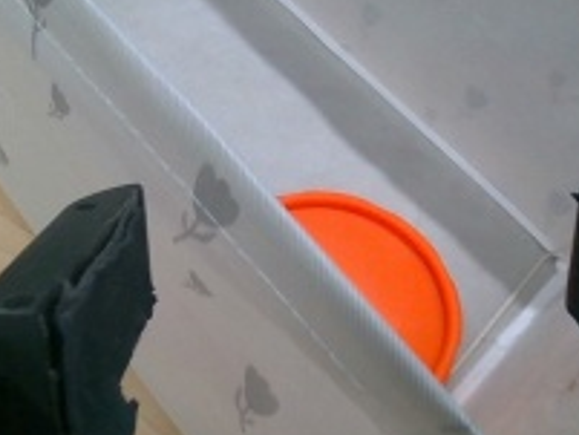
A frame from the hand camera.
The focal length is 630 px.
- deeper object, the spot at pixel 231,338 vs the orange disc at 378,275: orange disc at 378,275
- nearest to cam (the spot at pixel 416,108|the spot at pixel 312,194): spot at pixel 312,194
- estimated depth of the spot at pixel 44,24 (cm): 20.6
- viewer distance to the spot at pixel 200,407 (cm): 27.7
